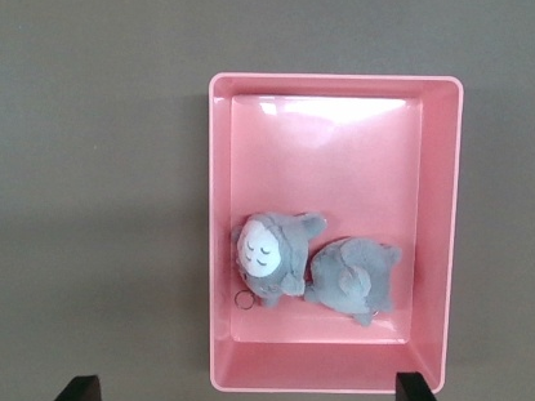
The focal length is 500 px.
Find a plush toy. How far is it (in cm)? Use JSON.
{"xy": [351, 268], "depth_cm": 51.9}
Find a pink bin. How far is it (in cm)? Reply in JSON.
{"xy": [357, 150], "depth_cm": 57.8}
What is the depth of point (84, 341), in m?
0.612
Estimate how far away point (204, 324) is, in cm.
60.8
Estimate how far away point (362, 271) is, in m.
0.516
